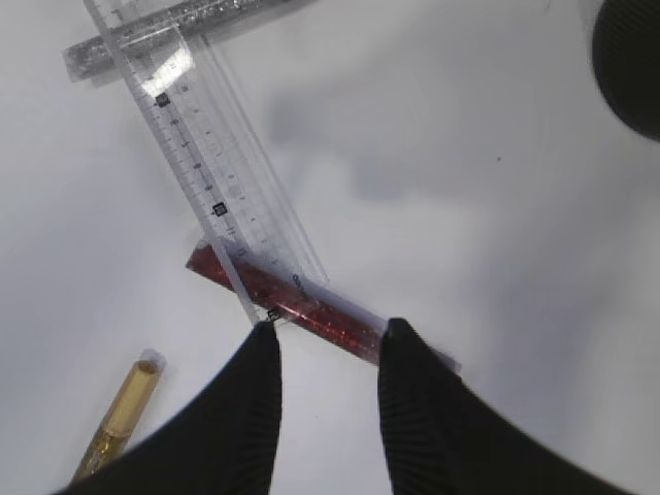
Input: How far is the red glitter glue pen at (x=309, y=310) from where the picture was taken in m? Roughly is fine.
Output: Around 0.22 m
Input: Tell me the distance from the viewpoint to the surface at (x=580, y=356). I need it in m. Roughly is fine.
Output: Around 0.22 m
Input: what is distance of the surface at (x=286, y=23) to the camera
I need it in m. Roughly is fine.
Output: Around 0.22 m
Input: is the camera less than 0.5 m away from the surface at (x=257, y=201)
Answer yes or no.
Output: Yes
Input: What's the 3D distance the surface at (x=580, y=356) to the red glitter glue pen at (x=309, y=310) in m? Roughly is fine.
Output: Around 0.12 m
